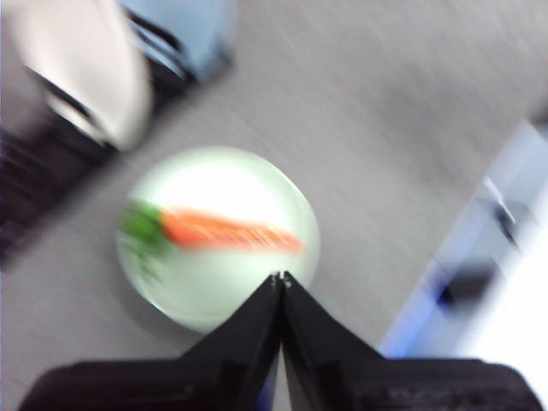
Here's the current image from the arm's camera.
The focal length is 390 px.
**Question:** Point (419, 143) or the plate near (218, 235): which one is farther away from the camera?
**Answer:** point (419, 143)

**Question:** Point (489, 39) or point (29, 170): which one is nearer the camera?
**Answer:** point (29, 170)

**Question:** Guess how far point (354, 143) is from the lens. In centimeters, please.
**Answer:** 51.4

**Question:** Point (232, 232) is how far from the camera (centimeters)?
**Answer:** 42.3

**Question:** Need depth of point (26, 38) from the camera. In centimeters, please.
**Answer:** 46.8

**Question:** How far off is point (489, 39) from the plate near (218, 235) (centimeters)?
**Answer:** 52.9

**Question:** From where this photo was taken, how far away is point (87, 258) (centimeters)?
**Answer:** 44.2

